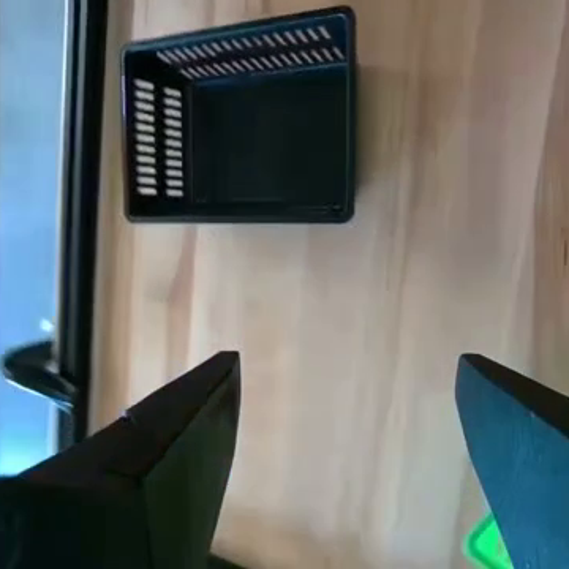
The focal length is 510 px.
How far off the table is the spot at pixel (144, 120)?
4.0 centimeters

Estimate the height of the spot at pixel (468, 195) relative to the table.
0.0 centimeters

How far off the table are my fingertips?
21.9 centimeters

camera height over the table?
32.2 centimeters

